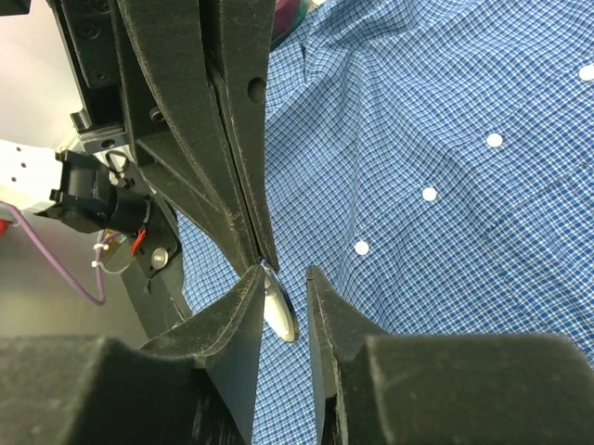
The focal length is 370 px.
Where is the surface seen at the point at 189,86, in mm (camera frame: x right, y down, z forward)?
(-35, -43, 114)

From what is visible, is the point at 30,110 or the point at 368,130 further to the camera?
the point at 30,110

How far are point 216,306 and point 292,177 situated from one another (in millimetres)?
345

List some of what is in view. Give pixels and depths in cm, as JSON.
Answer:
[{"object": "brooch", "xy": [279, 315], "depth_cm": 16.8}]

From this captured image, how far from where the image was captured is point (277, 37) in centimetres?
47.7

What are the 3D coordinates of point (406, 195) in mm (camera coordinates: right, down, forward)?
(108, -30, 368)

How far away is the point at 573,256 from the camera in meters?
0.297

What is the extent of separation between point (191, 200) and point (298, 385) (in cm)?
27.8

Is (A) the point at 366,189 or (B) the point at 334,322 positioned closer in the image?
(B) the point at 334,322

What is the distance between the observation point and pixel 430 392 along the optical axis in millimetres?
31

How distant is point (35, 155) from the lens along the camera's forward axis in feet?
1.303

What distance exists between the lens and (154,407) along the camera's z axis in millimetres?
48

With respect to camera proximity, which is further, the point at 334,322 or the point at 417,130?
the point at 417,130

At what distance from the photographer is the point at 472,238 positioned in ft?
1.104

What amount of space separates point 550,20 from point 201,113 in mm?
389

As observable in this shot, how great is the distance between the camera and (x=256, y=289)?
126mm

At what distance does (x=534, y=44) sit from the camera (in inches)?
13.60

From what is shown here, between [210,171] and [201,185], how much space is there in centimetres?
2.1
